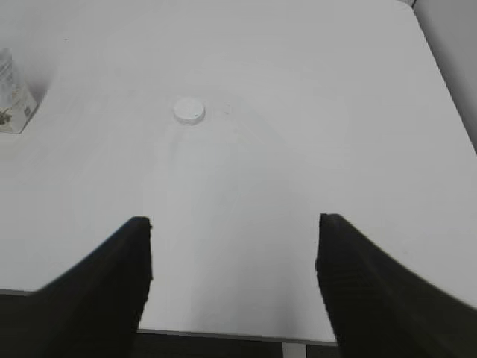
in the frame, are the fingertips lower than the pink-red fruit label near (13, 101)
yes
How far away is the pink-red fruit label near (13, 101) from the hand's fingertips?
40.1 cm
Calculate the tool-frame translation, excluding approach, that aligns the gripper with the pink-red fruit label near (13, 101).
left: 24.5 cm, down: 3.3 cm
